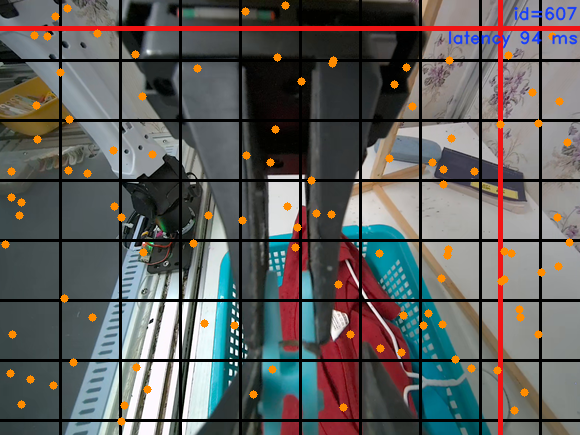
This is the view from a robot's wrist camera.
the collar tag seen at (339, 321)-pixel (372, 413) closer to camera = pixel (372, 413)
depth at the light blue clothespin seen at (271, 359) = 7.9 cm
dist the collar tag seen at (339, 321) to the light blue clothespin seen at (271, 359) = 18.0 cm
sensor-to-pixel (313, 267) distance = 7.9 cm
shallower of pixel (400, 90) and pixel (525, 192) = pixel (400, 90)
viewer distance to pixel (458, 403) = 24.1 cm
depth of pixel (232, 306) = 32.4 cm
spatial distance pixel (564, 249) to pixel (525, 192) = 14.3 cm
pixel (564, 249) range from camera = 43.4 cm
